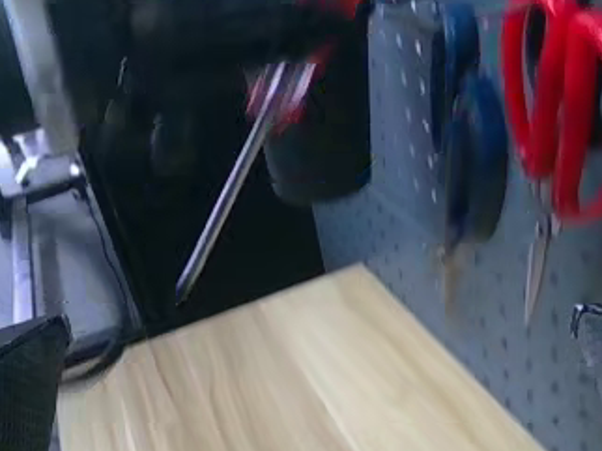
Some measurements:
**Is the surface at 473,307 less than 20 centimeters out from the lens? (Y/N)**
N

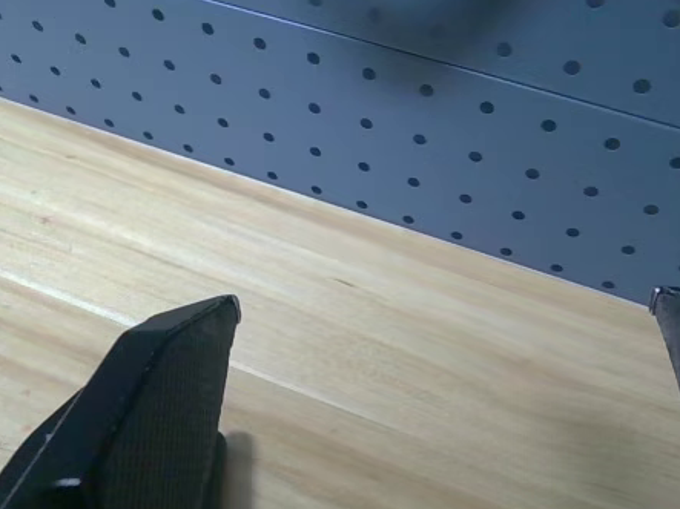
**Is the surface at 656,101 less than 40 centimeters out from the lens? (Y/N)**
Y

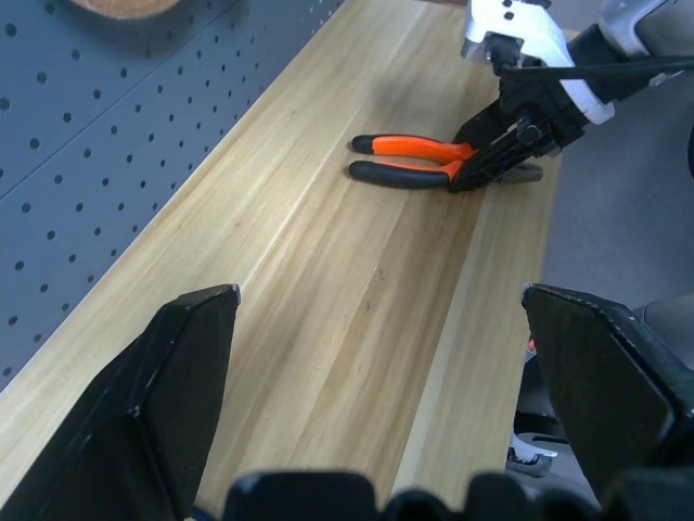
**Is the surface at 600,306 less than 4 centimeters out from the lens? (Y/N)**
N

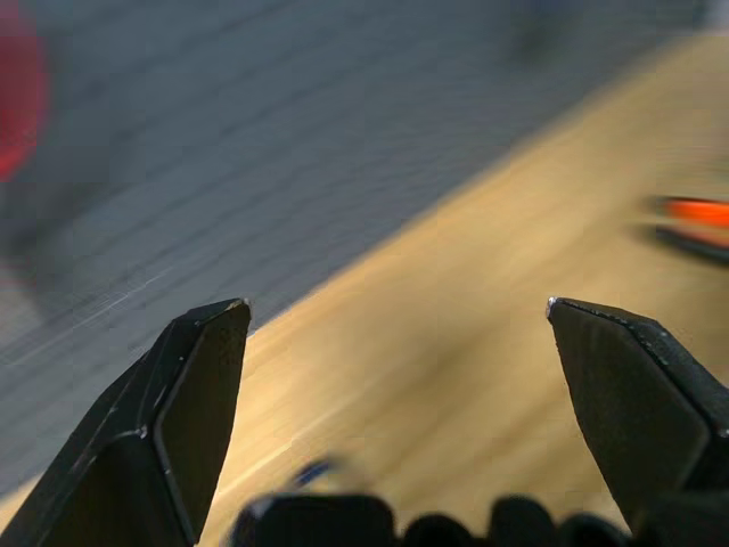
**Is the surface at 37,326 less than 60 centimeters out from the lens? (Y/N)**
Y

